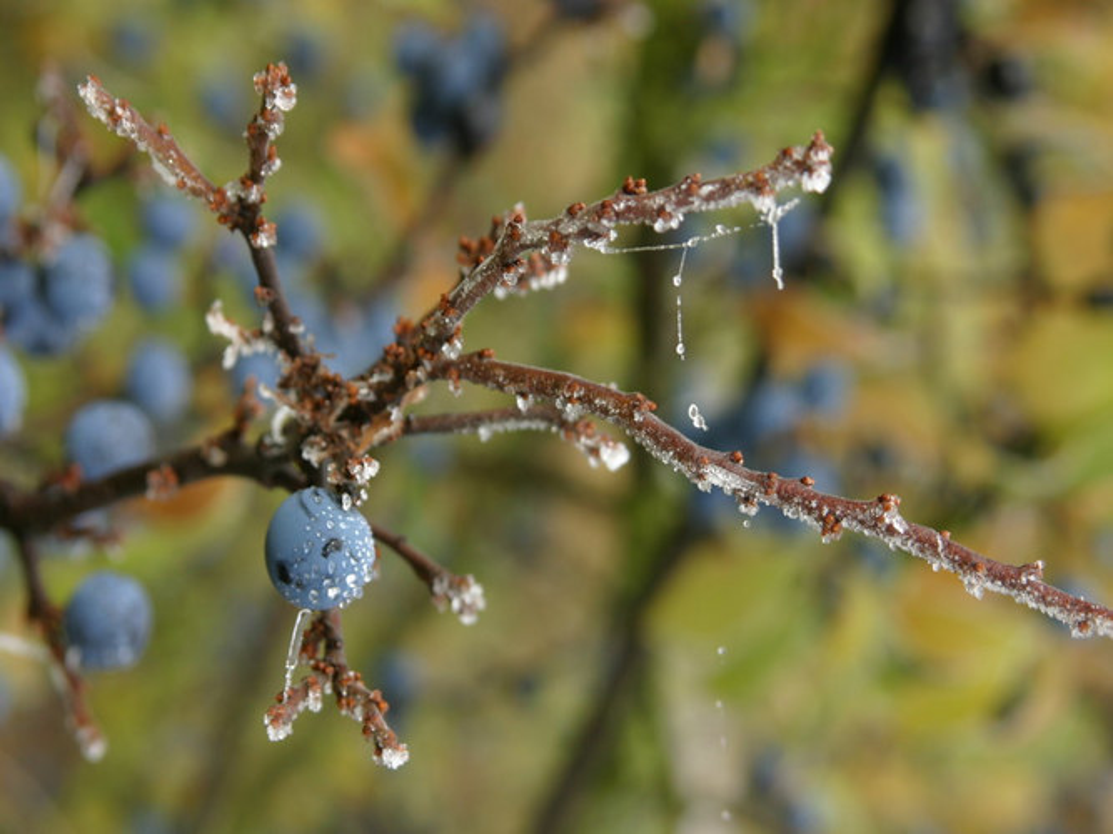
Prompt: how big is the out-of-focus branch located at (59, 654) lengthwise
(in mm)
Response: Approx. 33 mm

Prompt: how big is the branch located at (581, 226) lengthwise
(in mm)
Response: Approx. 53 mm

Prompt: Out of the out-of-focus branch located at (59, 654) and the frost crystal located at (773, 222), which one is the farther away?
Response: The out-of-focus branch

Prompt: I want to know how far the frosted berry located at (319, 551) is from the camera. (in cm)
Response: Approx. 18 cm

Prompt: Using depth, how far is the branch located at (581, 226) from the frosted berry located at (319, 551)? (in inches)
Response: Approx. 2 in

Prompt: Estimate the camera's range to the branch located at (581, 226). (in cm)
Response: Approx. 17 cm

